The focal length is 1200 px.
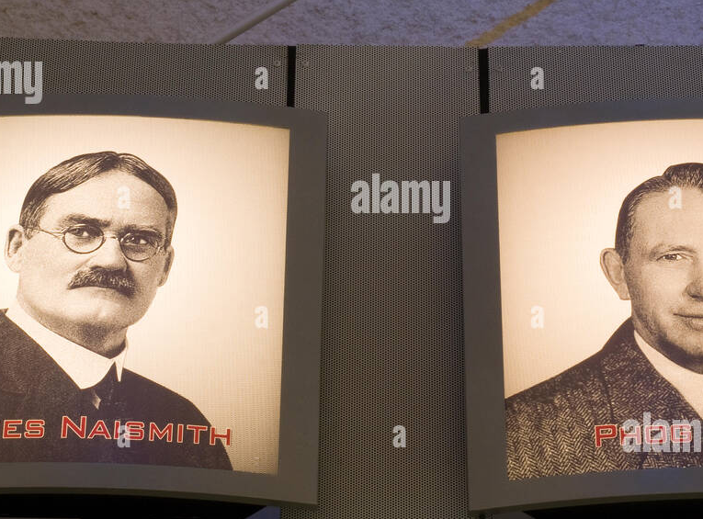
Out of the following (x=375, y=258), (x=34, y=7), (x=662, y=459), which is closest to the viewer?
(x=662, y=459)

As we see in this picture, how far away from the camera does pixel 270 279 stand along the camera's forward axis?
1.95 m

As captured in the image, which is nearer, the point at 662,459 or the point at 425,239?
the point at 662,459

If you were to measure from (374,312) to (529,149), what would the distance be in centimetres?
38

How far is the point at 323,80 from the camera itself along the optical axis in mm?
2191

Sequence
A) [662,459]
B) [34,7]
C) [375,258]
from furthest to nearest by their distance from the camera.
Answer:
[34,7]
[375,258]
[662,459]

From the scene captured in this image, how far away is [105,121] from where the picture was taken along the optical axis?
2.02m

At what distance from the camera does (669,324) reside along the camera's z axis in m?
1.85

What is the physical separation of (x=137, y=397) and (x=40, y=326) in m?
0.19

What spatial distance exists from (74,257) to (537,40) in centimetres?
149

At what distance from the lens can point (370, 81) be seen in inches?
86.1

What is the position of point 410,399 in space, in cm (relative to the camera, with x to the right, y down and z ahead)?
(10, 23, 198)

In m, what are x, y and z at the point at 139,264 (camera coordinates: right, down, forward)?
(-0.34, 0.01, 1.93)

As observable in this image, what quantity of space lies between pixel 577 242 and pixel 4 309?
3.01 feet

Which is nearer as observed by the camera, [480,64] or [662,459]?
[662,459]

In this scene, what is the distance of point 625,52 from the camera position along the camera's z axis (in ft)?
7.18

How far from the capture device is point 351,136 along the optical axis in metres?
2.15

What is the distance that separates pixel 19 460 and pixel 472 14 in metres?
1.72

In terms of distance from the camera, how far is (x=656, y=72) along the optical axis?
2163 millimetres

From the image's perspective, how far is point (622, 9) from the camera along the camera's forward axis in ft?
9.82

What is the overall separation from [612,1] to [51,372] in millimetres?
1807

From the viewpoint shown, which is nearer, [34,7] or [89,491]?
[89,491]

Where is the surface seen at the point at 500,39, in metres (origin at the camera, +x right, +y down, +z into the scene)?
(0.37, -0.55, 2.99)
